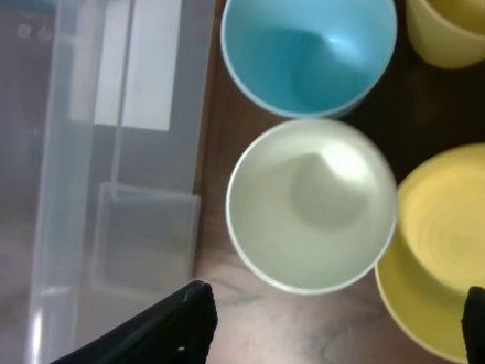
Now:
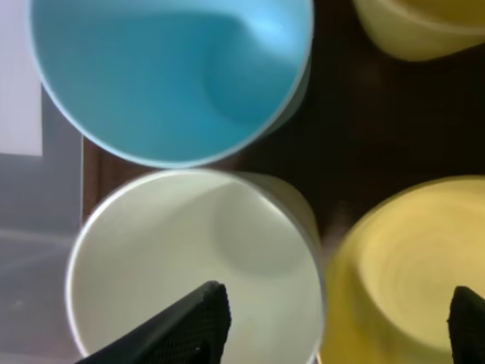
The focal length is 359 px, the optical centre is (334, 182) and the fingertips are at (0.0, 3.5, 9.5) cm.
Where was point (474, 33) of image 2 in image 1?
out of view
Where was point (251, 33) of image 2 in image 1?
[328, 48]
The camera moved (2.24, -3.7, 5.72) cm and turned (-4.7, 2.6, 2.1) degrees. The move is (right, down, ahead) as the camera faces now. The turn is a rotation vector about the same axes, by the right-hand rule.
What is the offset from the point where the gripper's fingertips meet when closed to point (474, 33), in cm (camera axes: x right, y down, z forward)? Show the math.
In image 1: out of view, so can't triangulate
Depth ≈ 9.3 cm
Right of the camera = (x − centre x) × depth / focal length = (474 − 334) × 9.3 / 359 = 3.6 cm
Down from the camera = (y − centre y) × depth / focal length = (33 − 182) × 9.3 / 359 = -3.9 cm
From the fingertips = (right, down, depth) − fingertips = (3.6, -3.9, 9.3) − (0.0, 3.5, 9.5) = (3.6, -7.4, -0.2) cm
Between the fingers? no
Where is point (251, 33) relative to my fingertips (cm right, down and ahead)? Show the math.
In image 1: (328, 48)
Lens distortion: small
Corrected for the turn = (328, 48) rotated by (4.7, -2.6, -2.1) degrees = (306, 14)
Parallax in x = 306 − 251 = 55 px
Pixels from centre = 306 − 334 = -28 px
Depth = (focal length × move right − pixels from centre × move ahead) / parallax = (359 × 2.24 − (-28) × 5.72) / 55 = (804.16 − (-160.16)) / 55 = 964.32 / 55 = 17.5 cm
Right of the camera = (x − centre x) × depth / focal length = (251 − 334) × 17.5 / 359 = -4.0 cm
Down from the camera = (y − centre y) × depth / focal length = (33 − 182) × 17.5 / 359 = -7.3 cm
From the fingertips = (right, down, depth) − fingertips = (-4.0, -7.3, 17.5) − (0.0, 3.5, 9.5) = (-4.0, -10.8, 8.0) cm
Between the fingers? no
